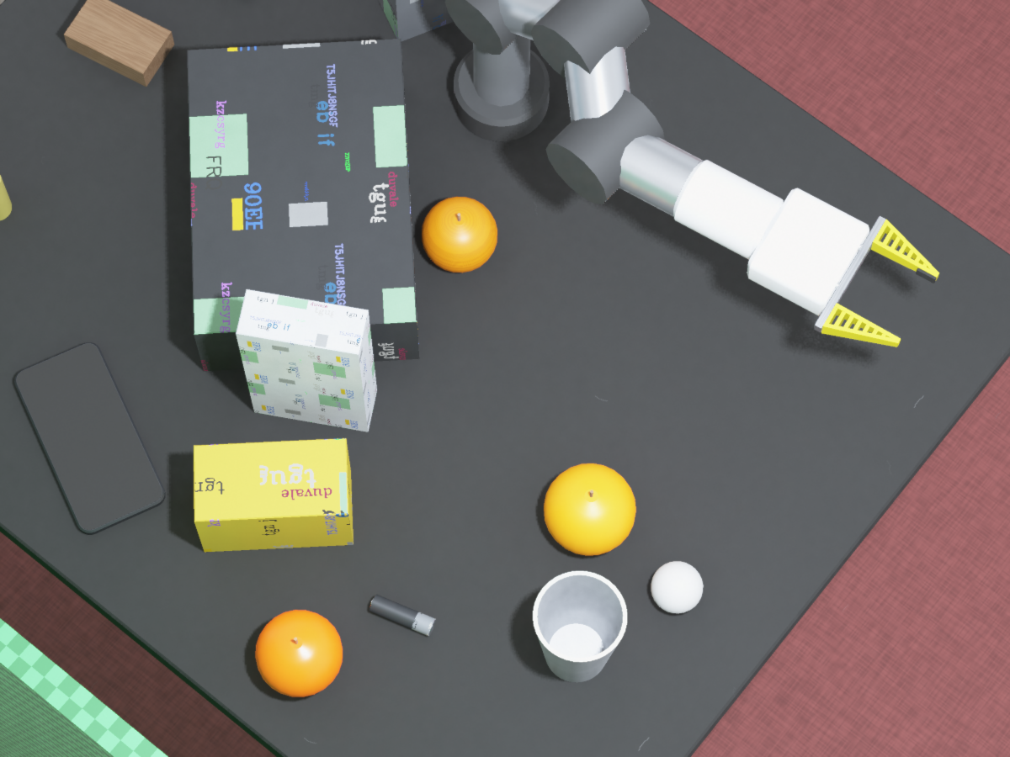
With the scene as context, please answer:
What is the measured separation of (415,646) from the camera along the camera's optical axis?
2039 mm

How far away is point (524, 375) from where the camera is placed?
212.0cm

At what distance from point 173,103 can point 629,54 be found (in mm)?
381

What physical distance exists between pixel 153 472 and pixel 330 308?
8.94 inches

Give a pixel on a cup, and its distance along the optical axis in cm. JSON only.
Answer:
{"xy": [579, 624], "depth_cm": 204.2}

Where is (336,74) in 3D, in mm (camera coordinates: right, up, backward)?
(-135, 243, -2127)

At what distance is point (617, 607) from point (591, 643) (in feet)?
0.27

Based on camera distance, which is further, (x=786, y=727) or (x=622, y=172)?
(x=786, y=727)

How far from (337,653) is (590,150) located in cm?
42.0

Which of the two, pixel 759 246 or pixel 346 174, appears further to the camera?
pixel 346 174

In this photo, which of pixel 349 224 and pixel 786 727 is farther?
pixel 786 727

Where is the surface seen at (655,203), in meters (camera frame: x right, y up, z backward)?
(0.110, 0.128, -1.949)

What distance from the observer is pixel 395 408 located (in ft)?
6.92

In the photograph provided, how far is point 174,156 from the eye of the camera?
2.19 metres

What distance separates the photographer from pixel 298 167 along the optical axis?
2.10m

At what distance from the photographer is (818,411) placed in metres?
2.11

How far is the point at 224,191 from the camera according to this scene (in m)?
2.09

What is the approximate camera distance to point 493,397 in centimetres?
211.3
